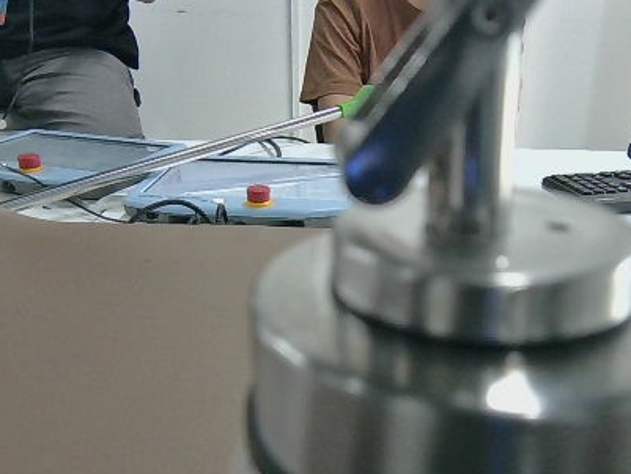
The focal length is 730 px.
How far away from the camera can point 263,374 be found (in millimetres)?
198

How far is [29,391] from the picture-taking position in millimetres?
396

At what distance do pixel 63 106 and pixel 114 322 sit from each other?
1080 mm

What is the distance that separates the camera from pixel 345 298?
0.660 ft

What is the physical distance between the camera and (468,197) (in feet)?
0.614

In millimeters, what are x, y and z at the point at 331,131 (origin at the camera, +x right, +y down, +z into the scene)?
(29, -187, 1302)

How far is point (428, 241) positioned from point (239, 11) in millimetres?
2358

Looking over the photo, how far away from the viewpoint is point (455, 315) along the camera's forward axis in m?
0.181

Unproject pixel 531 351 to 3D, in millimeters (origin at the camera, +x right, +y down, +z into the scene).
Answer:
(55, 30, 183)

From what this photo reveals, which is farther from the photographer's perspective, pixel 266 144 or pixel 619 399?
pixel 266 144

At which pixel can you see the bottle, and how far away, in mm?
[488,408], 166 mm

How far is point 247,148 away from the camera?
1.210 metres

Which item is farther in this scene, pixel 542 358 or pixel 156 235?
pixel 156 235

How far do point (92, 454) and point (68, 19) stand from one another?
1.431 m

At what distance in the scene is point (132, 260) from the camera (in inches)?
22.01

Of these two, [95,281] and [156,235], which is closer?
[95,281]

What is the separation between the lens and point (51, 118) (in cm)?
145.2

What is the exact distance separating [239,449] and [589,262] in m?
0.213
